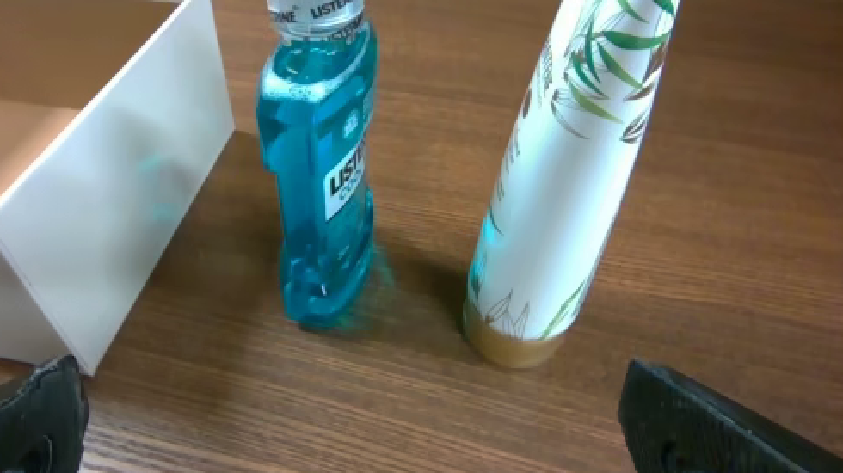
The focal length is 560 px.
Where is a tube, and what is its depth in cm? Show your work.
Location: (589, 131)
Edge pixels: (527, 91), (644, 132)
Span in pixels = sqrt((644 - 527)^2 + (132 - 91)^2) = 124 px
Physical span ≈ 3.8 cm
Distance = focal length * physical span / span in pixels = 560 * 3.8 / 124 = 17.2 cm
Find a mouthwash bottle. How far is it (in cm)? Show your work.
Location: (324, 150)
Edge pixels: (259, 124), (370, 118)
Span in pixels = sqrt((370 - 259)^2 + (124 - 118)^2) = 111 px
Physical span ≈ 4.1 cm
Distance = focal length * physical span / span in pixels = 560 * 4.1 / 111 = 20.7 cm
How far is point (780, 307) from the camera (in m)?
0.279
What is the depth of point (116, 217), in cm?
25.1
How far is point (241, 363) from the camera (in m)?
0.254
